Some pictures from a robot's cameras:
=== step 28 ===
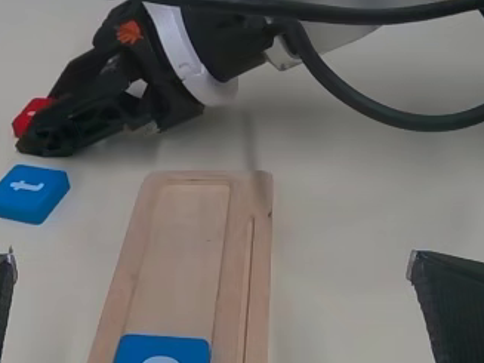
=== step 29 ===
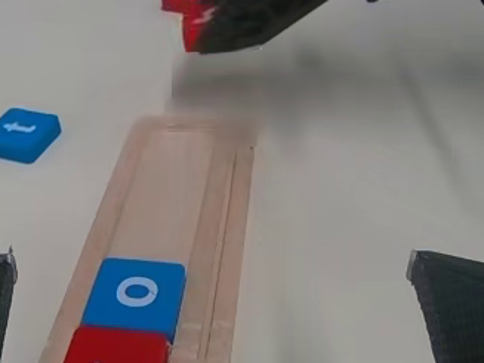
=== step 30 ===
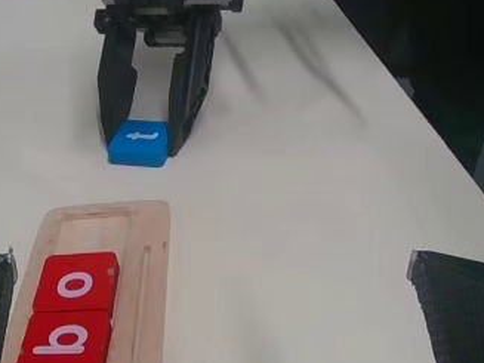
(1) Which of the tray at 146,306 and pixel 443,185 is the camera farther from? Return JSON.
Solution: {"result": "pixel 443,185"}
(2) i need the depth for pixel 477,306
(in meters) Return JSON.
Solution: {"result_m": 0.087}
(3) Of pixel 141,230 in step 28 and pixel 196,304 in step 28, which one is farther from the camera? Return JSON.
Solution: {"result": "pixel 141,230 in step 28"}
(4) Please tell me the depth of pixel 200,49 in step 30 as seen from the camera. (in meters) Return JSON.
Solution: {"result_m": 0.342}
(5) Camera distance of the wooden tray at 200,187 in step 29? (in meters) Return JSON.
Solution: {"result_m": 0.278}
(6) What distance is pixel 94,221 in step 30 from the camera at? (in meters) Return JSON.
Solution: {"result_m": 0.291}
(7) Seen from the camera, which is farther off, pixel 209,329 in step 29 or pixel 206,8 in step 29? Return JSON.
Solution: {"result": "pixel 206,8 in step 29"}
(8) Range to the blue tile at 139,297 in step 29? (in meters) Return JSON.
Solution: {"result_m": 0.213}
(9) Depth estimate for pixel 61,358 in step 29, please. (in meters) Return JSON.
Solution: {"result_m": 0.197}
